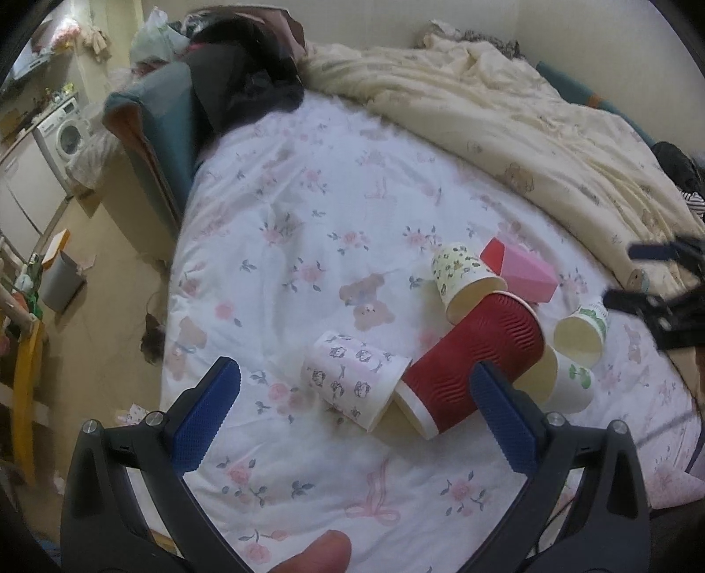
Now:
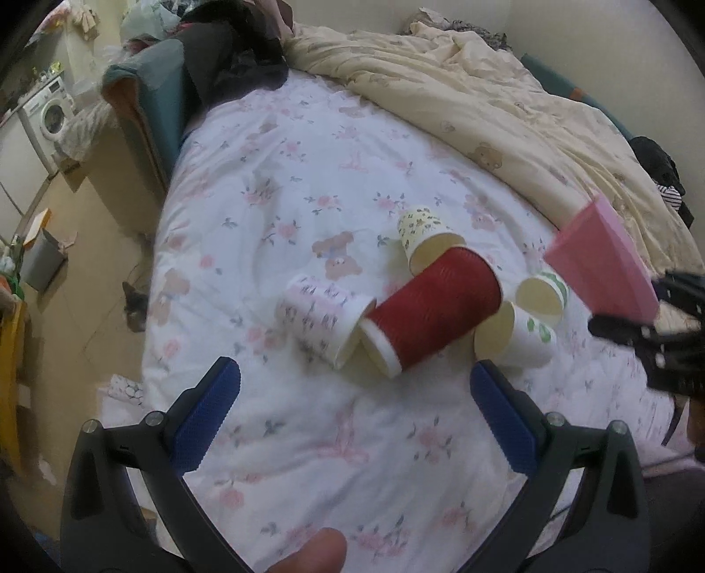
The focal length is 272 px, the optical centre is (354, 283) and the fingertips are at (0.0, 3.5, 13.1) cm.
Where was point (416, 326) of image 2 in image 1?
[454, 384]
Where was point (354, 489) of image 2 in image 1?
[384, 546]
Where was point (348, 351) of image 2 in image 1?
[381, 414]
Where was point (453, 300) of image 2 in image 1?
[493, 352]
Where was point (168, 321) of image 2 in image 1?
[184, 376]
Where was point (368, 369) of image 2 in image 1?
[402, 429]
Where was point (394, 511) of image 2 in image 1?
[423, 563]
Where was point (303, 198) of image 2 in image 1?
[327, 235]
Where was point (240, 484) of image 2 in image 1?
[265, 540]
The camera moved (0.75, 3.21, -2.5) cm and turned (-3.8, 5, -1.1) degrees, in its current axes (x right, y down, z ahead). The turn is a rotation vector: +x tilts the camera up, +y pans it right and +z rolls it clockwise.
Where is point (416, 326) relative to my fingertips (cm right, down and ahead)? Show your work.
Same point in image 1: (454, 384)
Lens distortion: too large to triangulate
Depth: about 21.6 cm
Right of the camera: about 5.1 cm
Down from the camera: about 3.6 cm
From the fingertips = (right, down, depth) - fingertips = (5.1, 3.6, 21.6) - (0.0, 3.5, 13.1) = (5.1, 0.1, 8.5) cm
Is that point where the fingertips would close? no
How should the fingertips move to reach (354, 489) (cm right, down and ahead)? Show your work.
Same point in image 1: (384, 546)
Lens distortion: too large to triangulate
Depth: about 18.7 cm
Right of the camera: about 0.0 cm
Down from the camera: about 18.1 cm
From the fingertips = (right, down, depth) - fingertips = (0.0, 18.1, 18.7) - (0.0, 3.5, 13.1) = (0.0, 14.6, 5.6) cm
Is that point where the fingertips would close? no
